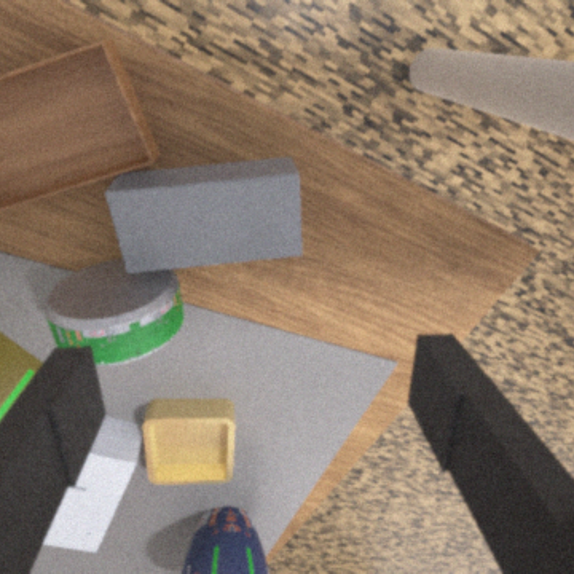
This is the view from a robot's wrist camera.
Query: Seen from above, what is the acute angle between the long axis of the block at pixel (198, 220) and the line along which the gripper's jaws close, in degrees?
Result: 4
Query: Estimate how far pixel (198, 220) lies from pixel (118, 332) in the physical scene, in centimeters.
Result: 8.2
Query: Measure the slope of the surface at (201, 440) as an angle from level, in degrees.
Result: 0
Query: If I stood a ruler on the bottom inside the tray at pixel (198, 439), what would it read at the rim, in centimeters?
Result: 1.8
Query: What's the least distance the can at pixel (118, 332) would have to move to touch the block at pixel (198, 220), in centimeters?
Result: 0.5
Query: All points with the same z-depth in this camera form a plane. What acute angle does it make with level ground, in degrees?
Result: 31
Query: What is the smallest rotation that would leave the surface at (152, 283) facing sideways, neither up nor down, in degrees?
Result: 0
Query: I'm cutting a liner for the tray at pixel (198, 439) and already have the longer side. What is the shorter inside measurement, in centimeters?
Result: 6.8
